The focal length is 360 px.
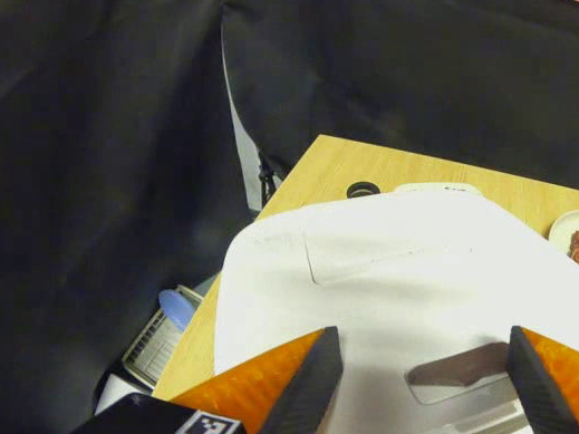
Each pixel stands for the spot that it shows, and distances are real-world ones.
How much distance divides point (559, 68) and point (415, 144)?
347mm

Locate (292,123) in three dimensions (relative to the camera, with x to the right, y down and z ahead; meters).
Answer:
(-0.001, -0.262, 0.875)

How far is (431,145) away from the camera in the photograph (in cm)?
68.0

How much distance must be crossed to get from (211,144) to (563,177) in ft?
2.820

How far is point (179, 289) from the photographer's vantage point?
1140mm

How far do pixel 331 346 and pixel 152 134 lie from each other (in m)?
0.738

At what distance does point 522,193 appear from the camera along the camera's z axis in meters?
0.515

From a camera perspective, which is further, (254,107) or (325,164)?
(254,107)

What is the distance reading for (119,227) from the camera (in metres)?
0.807

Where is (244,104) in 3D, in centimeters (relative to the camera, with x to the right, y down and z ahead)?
(-13.5, -32.6, 90.6)

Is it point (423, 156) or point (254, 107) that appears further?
point (254, 107)

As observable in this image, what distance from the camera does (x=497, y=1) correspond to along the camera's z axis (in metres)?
0.391

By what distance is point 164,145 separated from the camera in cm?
80.4

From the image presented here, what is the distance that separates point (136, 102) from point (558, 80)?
0.813 metres

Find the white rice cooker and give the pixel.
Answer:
(402, 280)

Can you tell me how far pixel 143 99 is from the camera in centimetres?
68.4

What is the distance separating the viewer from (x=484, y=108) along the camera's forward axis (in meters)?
0.553

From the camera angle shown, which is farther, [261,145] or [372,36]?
[261,145]
